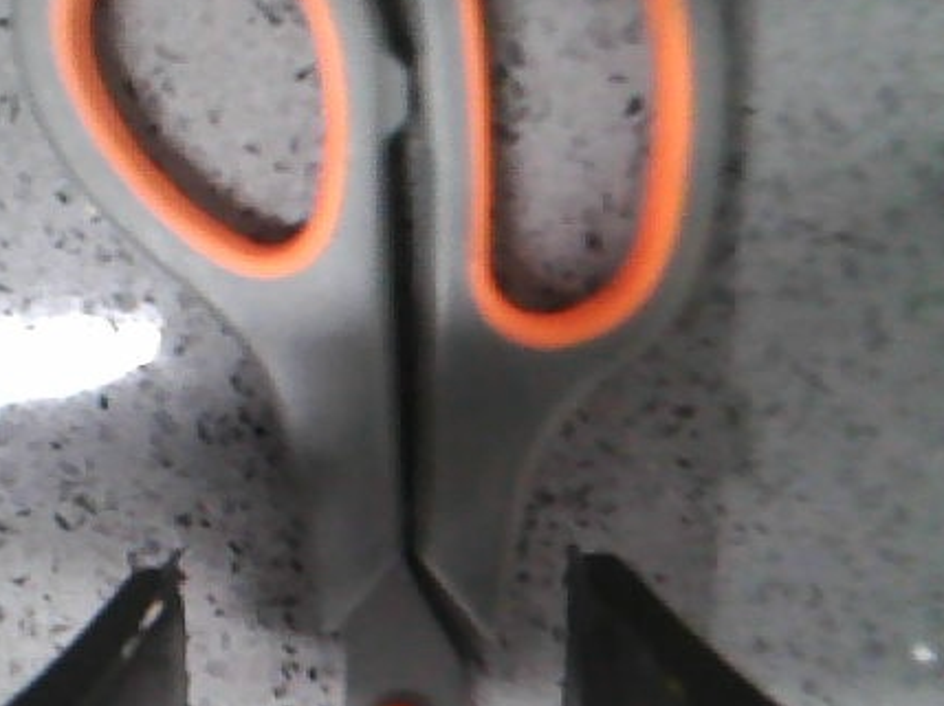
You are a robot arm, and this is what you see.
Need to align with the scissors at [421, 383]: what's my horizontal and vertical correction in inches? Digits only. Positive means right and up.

0.2, 0.9

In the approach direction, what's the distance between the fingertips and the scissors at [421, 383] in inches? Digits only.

0.7

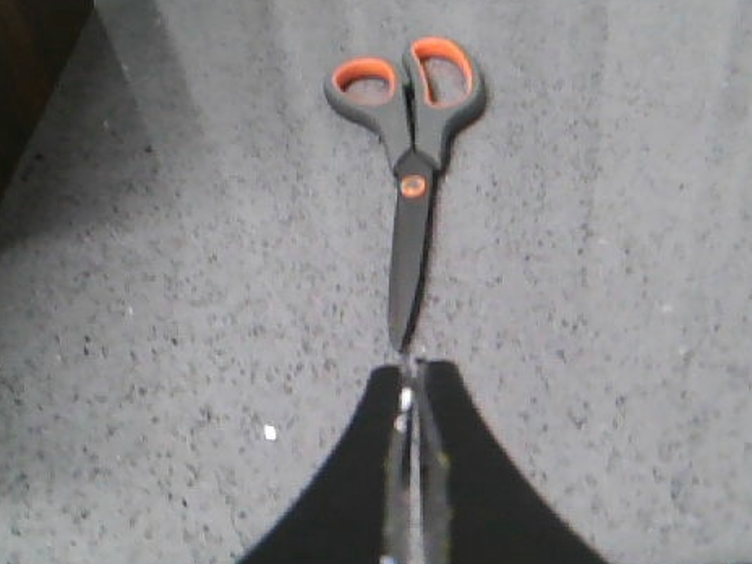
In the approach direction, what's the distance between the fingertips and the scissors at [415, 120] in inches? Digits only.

10.4

